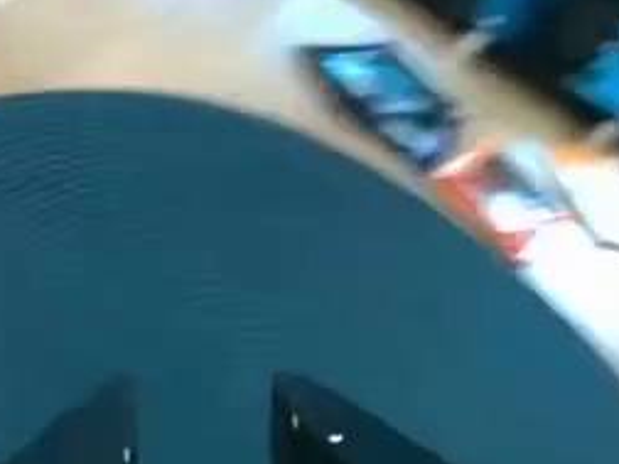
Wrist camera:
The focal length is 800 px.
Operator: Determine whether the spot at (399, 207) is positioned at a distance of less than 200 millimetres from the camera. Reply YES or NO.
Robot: NO.
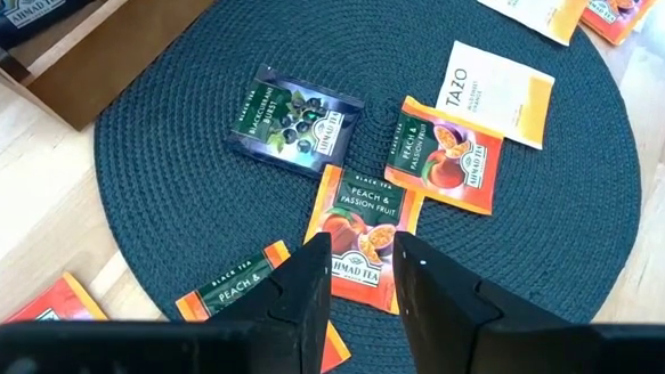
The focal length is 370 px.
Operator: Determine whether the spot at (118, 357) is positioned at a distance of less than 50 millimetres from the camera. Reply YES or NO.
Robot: YES.
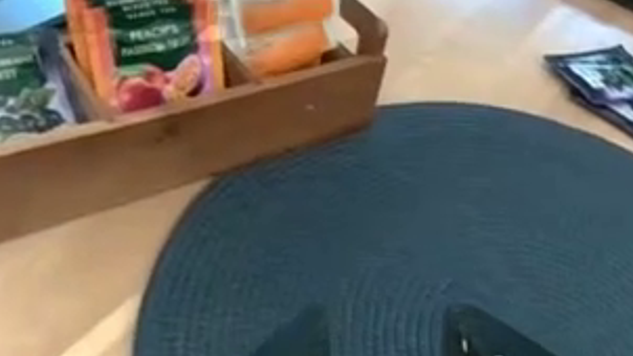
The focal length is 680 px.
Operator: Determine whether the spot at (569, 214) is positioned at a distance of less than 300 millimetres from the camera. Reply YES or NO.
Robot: NO.
